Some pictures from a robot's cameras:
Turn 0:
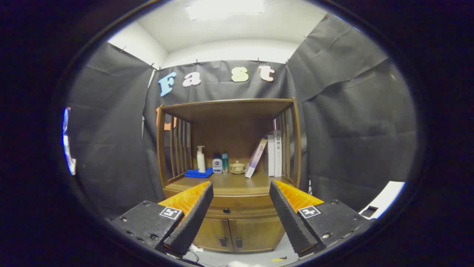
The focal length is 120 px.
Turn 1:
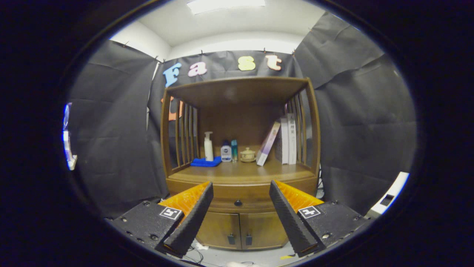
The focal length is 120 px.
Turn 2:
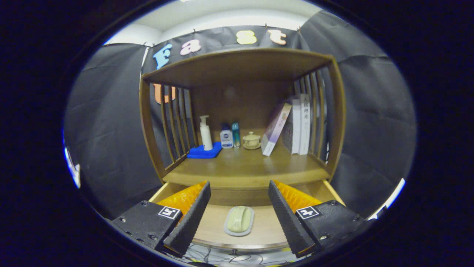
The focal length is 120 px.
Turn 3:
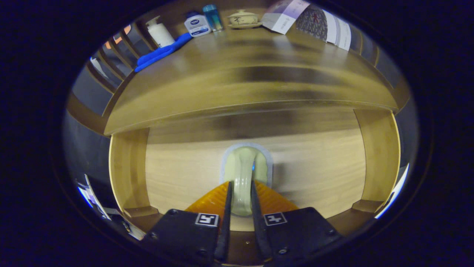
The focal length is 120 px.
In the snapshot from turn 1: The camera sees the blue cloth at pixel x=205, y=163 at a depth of 56.8 centimeters.
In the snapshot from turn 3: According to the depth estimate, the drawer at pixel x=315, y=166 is 15.9 centimeters from the camera.
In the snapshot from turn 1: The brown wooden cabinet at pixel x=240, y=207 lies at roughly 33.3 centimeters from the camera.
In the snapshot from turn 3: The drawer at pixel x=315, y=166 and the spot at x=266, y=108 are 15.3 centimeters apart.
